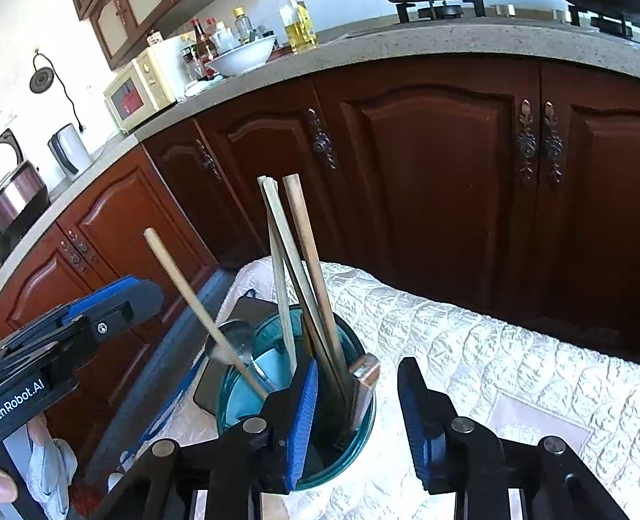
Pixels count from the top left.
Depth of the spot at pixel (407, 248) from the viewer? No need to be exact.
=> 71 centimetres
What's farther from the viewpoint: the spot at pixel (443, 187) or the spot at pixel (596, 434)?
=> the spot at pixel (443, 187)
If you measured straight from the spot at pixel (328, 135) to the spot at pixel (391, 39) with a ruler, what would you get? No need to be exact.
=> 25 centimetres
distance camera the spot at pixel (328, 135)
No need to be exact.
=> 59 centimetres
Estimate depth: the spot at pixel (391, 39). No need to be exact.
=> 37 centimetres
